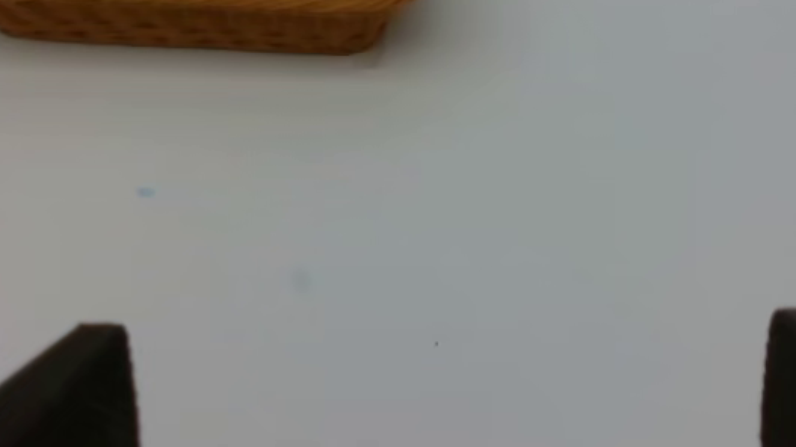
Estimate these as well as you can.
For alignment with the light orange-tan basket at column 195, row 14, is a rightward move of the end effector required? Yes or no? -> no
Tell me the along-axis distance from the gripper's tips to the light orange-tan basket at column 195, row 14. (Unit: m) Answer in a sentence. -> Projected onto the approach axis, the distance from the fingertips to the light orange-tan basket at column 195, row 14 comes to 0.397 metres.
